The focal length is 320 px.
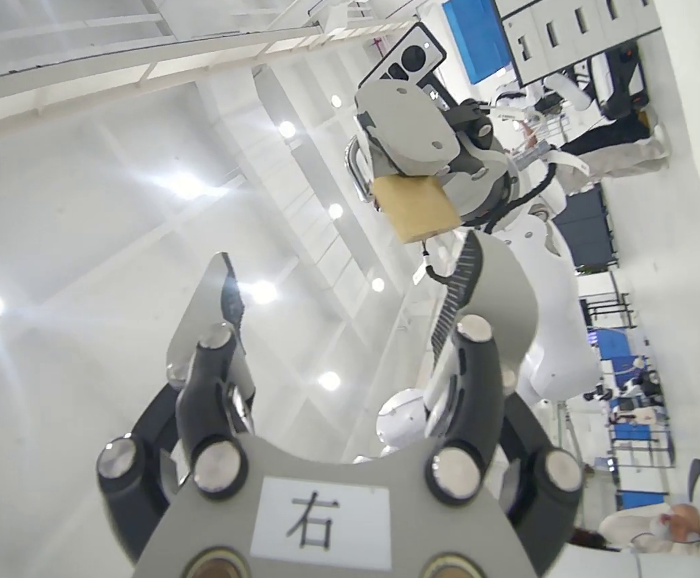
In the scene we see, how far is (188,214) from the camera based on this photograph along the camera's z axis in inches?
131.44

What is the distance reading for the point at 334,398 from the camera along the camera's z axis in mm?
4826

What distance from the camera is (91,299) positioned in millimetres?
2626

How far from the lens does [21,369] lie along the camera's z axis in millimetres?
2225

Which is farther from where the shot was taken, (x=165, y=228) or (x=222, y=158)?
(x=222, y=158)

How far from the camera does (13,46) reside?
6.921 ft

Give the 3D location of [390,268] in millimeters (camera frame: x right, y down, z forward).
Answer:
(751, -418, 6011)

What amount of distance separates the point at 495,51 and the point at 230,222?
313.3 centimetres

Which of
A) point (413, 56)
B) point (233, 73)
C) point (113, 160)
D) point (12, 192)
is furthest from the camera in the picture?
point (233, 73)

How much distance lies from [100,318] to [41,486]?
1.376 m

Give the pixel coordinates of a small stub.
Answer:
(425, 239)

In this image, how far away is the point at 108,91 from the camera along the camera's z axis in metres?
2.560

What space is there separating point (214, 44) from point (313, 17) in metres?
2.575

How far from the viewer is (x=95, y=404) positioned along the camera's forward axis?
2.623m

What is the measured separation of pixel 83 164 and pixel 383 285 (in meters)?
4.615

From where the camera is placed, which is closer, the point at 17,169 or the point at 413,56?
the point at 413,56

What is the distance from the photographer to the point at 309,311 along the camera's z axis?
461.0cm

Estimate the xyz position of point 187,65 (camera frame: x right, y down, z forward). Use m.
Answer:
(-1.802, -2.495, 3.094)
